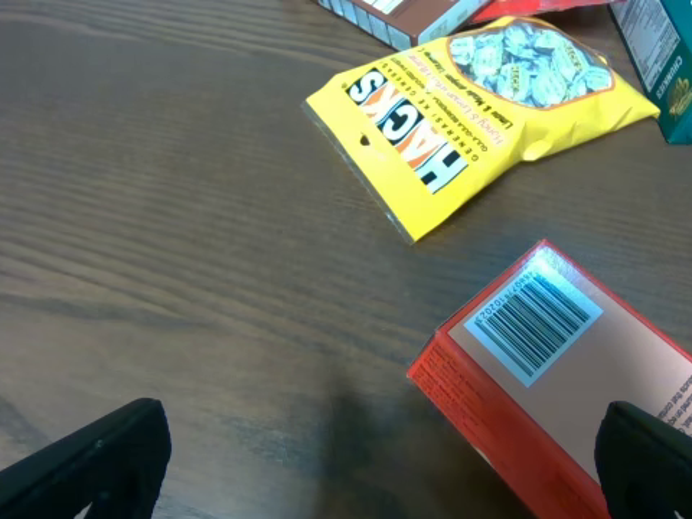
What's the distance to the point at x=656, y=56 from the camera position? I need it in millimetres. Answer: 253 millimetres
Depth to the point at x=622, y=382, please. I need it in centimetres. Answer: 14.2 centimetres
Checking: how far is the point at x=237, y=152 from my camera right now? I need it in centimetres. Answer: 26.4 centimetres
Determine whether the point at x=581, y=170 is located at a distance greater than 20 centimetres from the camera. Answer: yes
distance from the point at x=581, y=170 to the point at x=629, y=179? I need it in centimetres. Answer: 2.4 centimetres
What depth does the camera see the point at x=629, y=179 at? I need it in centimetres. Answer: 23.4 centimetres
